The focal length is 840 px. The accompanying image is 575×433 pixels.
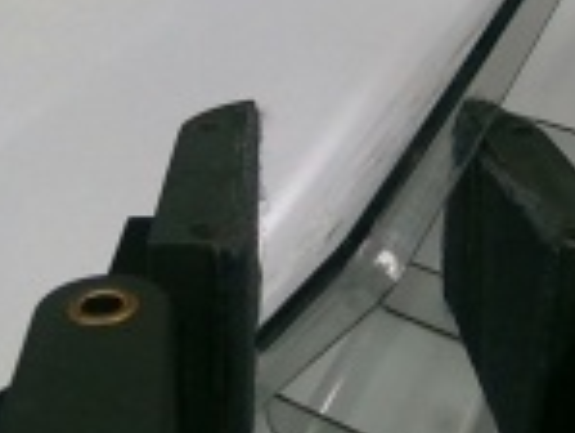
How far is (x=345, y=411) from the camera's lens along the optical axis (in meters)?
0.25

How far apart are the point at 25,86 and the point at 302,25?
133 millimetres

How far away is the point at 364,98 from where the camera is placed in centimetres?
35.8

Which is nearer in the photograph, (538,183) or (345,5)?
(538,183)

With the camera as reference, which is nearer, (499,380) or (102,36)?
(499,380)

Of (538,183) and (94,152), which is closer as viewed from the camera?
(538,183)

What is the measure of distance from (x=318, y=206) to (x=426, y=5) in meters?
0.15

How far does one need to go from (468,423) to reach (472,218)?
168 mm

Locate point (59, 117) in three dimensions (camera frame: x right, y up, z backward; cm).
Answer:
(-9.6, 4.2, -35.0)

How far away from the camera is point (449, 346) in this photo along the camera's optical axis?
0.865 ft

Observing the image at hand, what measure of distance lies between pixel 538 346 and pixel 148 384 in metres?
0.04

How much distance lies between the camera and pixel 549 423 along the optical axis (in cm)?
8.1

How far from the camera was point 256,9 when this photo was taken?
16.18 inches

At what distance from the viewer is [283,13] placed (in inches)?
16.09

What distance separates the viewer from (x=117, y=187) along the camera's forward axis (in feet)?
1.05

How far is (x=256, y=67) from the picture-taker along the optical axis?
0.38m

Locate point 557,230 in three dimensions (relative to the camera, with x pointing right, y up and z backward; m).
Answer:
(0.024, -0.001, -0.075)

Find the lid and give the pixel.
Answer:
(468,63)
